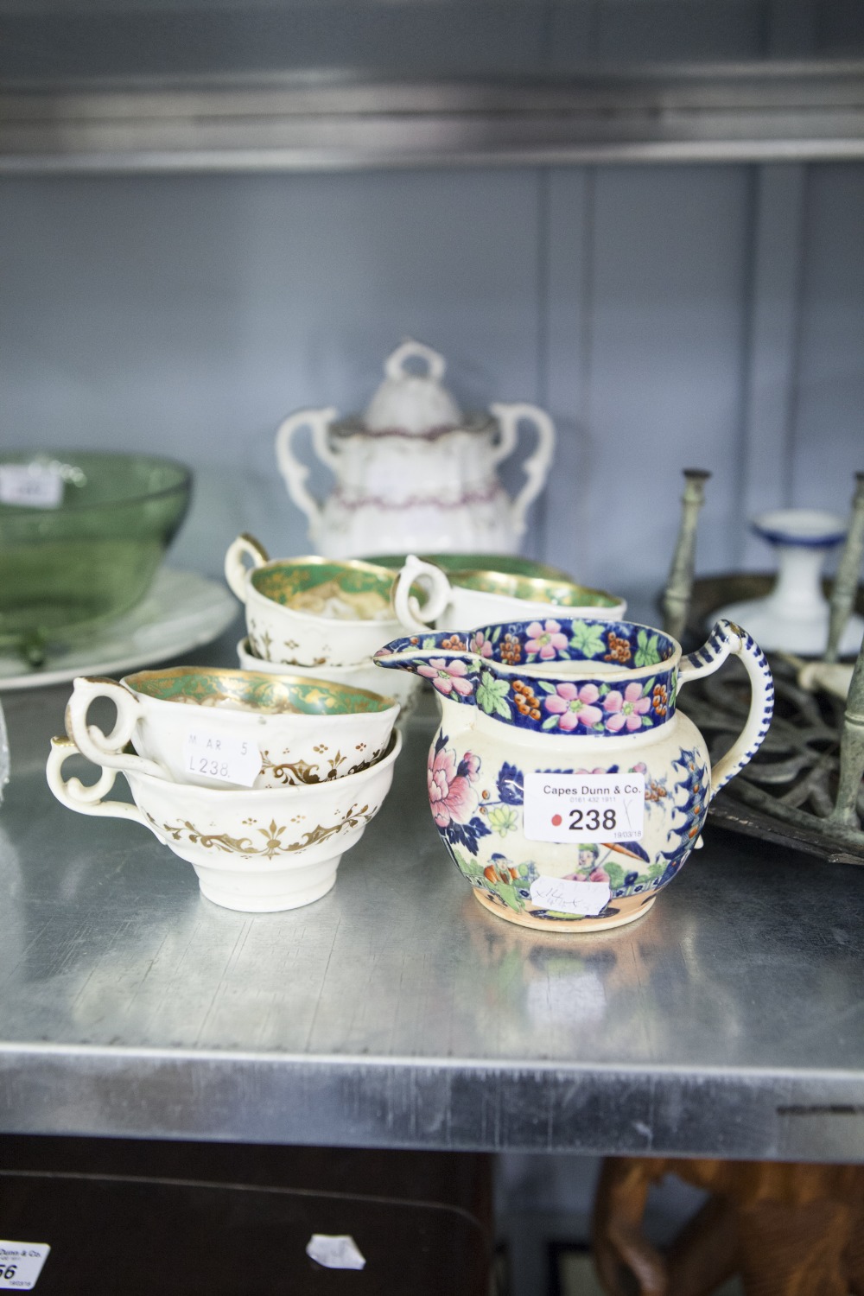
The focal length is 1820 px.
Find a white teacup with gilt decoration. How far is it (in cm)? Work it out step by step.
Location: (244, 829)
Opposite edges: (54, 795), (355, 841)
Span in the image = √((355 − 54)² + (841 − 795)²) = 304 px
Real span ≈ 12.5 cm
Depth = focal length × real span ÷ span in the image = 1820 × 12.5 ÷ 304 = 74.8 cm
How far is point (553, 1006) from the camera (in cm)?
71.0
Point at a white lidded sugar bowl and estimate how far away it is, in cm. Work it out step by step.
Location: (416, 466)
Opposite edges: (282, 472), (550, 461)
Span in the image = √((550 − 282)² + (472 − 461)²) = 268 px
Real span ≈ 15.3 cm
Depth = focal length × real span ÷ span in the image = 1820 × 15.3 ÷ 268 = 103.9 cm
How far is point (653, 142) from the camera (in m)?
1.063
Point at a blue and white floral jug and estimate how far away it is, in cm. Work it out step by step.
Location: (574, 761)
Opposite edges: (434, 808), (772, 695)
Span in the image = √((772 − 434)² + (808 − 695)²) = 356 px
Real span ≈ 14.2 cm
Depth = focal length × real span ÷ span in the image = 1820 × 14.2 ÷ 356 = 72.6 cm
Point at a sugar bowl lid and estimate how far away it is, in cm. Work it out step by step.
Location: (412, 394)
Opposite edges: (402, 432), (427, 346)
Span in the image = √((427 − 402)² + (432 − 346)²) = 90 px
Real span ≈ 5.1 cm
Depth = focal length × real span ÷ span in the image = 1820 × 5.1 ÷ 90 = 103.1 cm
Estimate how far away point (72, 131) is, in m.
1.090
